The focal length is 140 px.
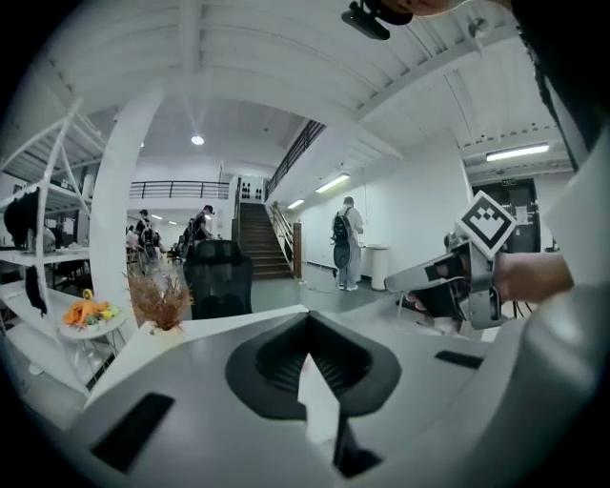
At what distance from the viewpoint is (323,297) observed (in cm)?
213.2

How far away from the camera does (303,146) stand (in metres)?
3.098

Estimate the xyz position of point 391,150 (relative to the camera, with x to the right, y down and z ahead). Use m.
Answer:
(1.405, -1.552, 1.937)

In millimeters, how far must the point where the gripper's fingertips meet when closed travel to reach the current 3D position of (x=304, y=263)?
5058

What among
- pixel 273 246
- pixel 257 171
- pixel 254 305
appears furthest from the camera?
pixel 257 171

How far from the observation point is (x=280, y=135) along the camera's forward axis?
5.001 m

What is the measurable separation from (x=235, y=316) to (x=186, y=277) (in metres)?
0.548

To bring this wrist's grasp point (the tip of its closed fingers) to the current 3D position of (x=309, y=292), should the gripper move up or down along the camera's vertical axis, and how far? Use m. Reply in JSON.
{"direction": "down", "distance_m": 0.768}

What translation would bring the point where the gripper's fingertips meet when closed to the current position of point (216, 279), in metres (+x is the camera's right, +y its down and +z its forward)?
(-0.657, 0.210, 0.820)

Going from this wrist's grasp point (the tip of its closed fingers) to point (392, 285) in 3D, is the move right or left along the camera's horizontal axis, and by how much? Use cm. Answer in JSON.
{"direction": "right", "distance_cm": 11.3}

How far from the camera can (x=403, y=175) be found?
2.177 m

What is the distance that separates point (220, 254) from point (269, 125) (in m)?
5.616

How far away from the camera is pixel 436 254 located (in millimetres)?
1776

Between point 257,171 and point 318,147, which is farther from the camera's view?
point 257,171

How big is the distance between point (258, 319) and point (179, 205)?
20.550 ft

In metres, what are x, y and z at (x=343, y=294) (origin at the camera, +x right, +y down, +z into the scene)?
(0.618, 0.842, 2.279)

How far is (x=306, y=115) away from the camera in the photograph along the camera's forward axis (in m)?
1.369

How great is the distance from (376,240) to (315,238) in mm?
2352

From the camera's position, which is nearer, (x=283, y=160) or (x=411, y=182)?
(x=411, y=182)

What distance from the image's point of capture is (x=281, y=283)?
2763mm

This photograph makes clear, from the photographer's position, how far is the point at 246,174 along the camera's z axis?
6634 millimetres

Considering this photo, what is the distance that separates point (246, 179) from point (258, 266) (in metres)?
5.219

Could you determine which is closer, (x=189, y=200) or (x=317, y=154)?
(x=317, y=154)

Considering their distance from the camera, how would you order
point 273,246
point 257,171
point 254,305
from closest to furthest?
point 254,305 → point 273,246 → point 257,171

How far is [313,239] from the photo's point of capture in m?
5.019

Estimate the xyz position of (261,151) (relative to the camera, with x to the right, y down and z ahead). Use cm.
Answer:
(-199.0, -412.1, 561.1)

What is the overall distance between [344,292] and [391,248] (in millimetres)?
1214
